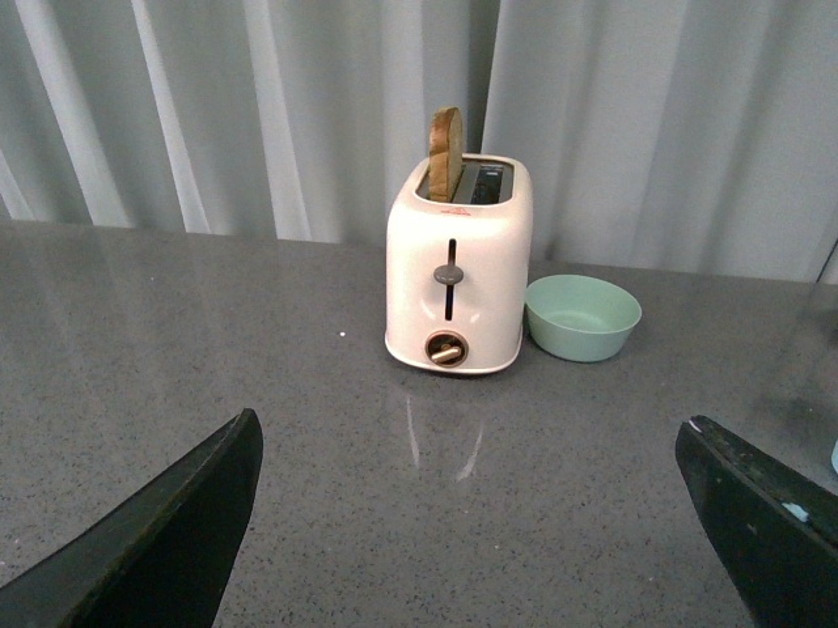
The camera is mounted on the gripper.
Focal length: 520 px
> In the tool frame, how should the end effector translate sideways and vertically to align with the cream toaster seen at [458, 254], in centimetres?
2.5 cm to the right, then 9.7 cm down
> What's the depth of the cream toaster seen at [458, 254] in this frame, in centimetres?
approximately 42.7 cm
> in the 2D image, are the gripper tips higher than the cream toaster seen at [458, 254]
no
